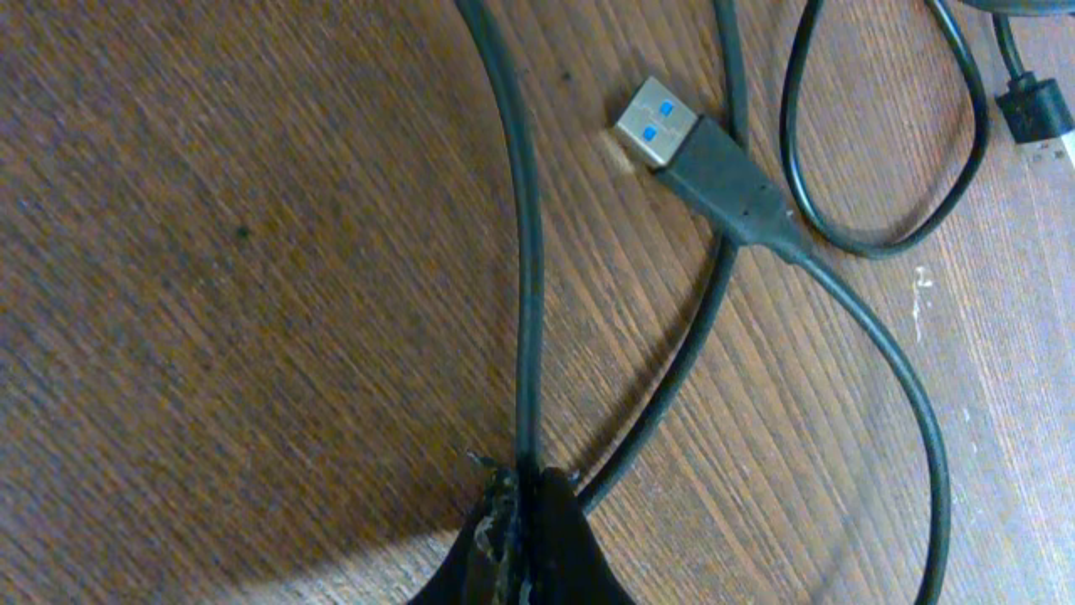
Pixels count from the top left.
will need to grip the silver USB plug at (655, 123), how wide is it
In cm, please.
~1.3cm
Let me know the depth of the silver USB plug at (655, 123). In cm, please.
~10.4cm
